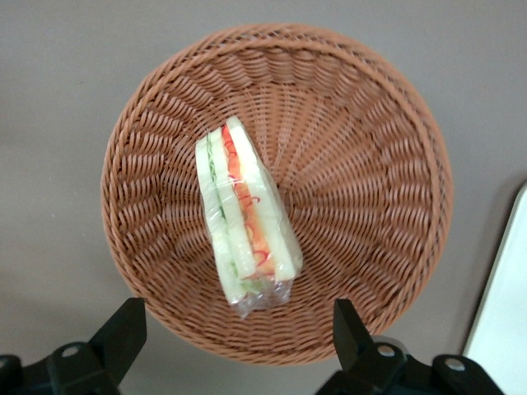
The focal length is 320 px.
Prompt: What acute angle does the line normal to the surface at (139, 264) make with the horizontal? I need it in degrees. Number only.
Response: 32

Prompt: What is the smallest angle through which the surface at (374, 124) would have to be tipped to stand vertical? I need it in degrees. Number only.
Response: 27

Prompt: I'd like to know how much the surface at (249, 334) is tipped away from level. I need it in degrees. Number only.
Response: 55

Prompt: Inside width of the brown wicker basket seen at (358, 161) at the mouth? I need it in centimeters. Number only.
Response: 27

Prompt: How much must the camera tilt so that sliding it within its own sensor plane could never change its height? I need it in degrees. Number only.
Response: 11

